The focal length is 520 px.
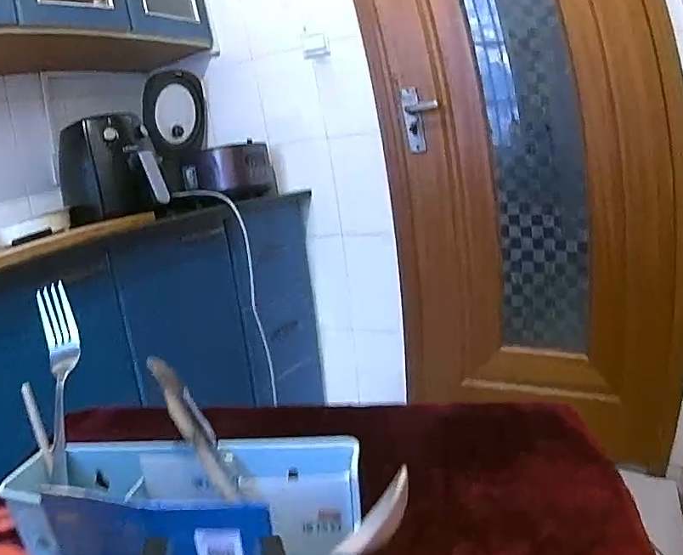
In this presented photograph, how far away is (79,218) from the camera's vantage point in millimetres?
1167

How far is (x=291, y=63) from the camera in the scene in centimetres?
150.8

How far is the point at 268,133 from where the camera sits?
1.60 m

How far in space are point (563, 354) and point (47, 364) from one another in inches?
49.99

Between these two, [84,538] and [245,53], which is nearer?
[84,538]

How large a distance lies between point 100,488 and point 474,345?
4.295 feet

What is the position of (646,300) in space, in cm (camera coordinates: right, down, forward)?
(82.9, -0.1, 123.8)

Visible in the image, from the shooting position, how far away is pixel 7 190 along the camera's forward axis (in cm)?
118.8

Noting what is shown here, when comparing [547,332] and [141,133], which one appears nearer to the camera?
[141,133]

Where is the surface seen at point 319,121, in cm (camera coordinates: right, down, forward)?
(-4.4, -47.0, 152.7)

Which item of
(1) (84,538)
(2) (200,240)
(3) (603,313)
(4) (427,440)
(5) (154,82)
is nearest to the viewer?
(1) (84,538)

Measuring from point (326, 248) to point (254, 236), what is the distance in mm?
309

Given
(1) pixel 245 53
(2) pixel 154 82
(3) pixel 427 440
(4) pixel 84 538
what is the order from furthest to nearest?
(1) pixel 245 53, (2) pixel 154 82, (3) pixel 427 440, (4) pixel 84 538

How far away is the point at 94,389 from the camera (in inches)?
33.97

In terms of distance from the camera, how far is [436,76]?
1.34 m

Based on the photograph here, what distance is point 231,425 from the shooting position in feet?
1.64

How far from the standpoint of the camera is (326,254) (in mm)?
1625

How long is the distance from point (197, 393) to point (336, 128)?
2.842 ft

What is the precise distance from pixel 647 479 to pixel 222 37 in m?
1.84

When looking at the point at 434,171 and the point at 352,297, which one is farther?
the point at 352,297

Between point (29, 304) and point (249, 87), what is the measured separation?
3.539ft

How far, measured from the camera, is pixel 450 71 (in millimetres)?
1317

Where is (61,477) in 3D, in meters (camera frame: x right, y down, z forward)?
(-0.167, 0.116, 0.264)
